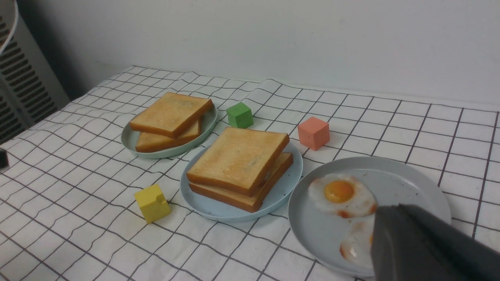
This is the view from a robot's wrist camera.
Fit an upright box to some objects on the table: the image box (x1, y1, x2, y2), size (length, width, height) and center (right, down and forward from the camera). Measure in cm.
1. light blue plate: [180, 143, 303, 222]; [18.5, 11.3, 2.0]; [-0.7, 7.3, 50.9] cm

